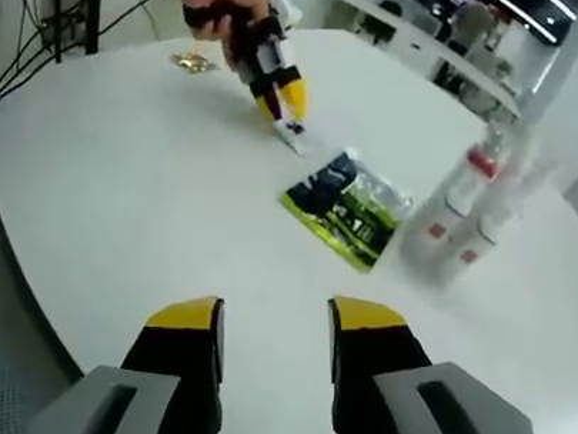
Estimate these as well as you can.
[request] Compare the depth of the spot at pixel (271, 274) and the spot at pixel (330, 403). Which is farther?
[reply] The spot at pixel (271, 274), it's more distant.
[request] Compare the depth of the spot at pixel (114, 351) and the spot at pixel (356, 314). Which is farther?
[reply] The spot at pixel (114, 351), it's more distant.
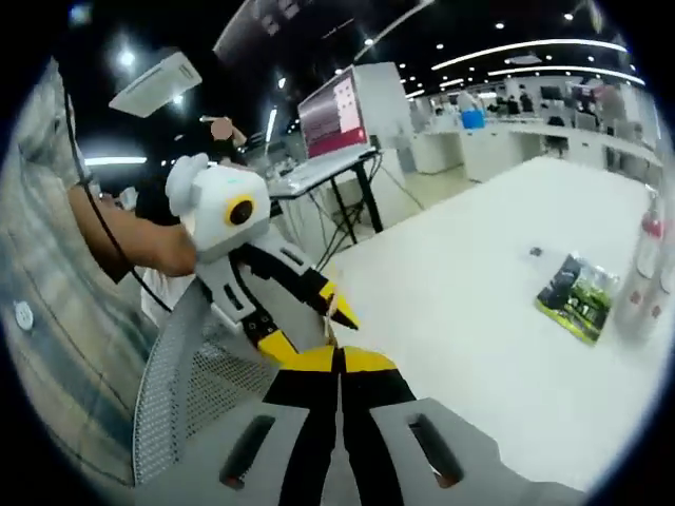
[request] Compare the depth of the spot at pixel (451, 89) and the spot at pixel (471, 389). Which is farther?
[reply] The spot at pixel (451, 89), it's more distant.
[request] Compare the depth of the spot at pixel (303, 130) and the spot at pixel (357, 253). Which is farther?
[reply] The spot at pixel (303, 130), it's more distant.
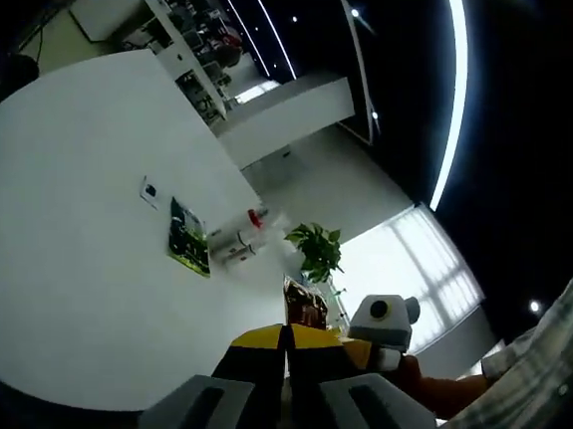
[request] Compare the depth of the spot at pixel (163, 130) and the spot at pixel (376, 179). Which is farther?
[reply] The spot at pixel (376, 179), it's more distant.
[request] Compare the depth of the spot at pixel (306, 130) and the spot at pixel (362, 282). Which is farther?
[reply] The spot at pixel (306, 130), it's more distant.
